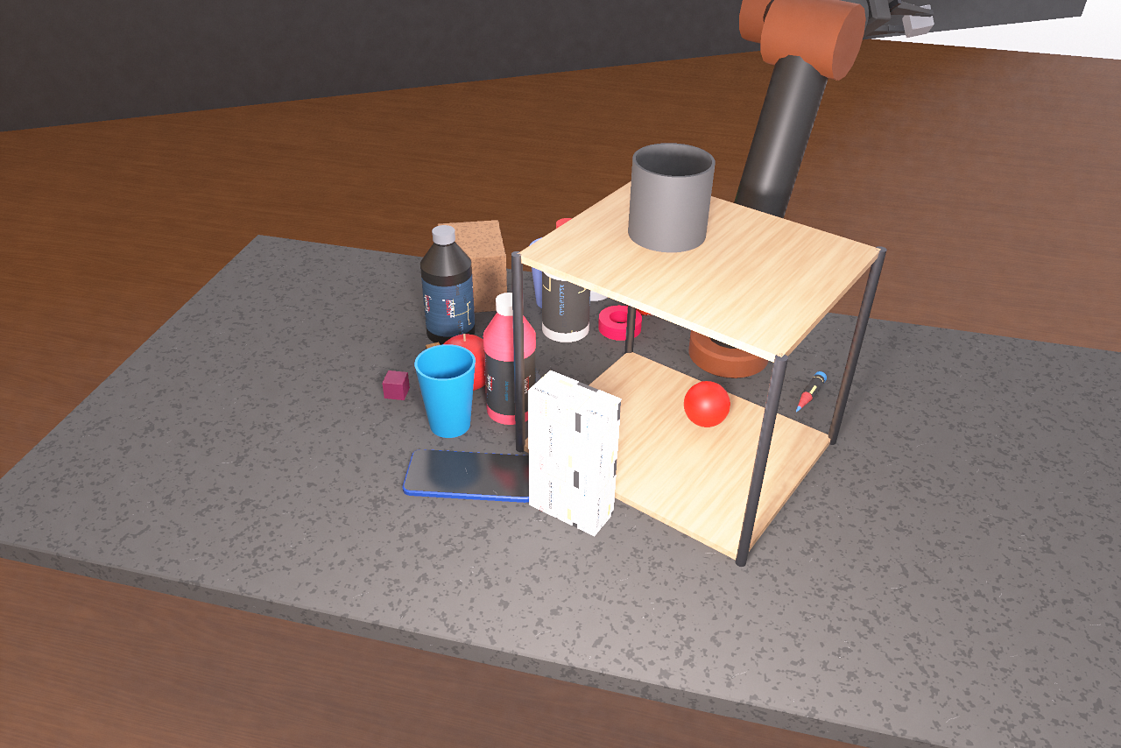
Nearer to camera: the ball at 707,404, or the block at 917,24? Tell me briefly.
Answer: The ball is nearer.
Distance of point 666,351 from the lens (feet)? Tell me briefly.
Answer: About 4.1 feet.
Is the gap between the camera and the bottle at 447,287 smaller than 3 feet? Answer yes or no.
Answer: no
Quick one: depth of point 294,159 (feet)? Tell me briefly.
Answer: Depth: 12.2 feet.
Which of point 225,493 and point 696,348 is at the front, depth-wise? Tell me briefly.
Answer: Point 225,493, I think.
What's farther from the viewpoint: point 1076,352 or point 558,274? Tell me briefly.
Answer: That's point 1076,352.
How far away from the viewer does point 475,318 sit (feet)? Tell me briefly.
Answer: I'd estimate 4.3 feet.
